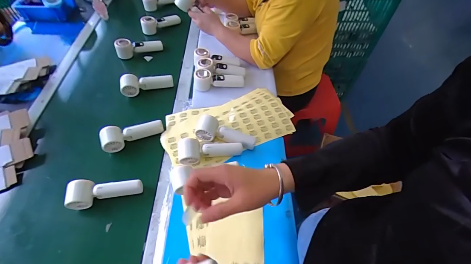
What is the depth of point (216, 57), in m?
0.840
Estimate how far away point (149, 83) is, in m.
0.784
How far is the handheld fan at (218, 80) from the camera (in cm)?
81.6
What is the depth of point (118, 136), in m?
0.664
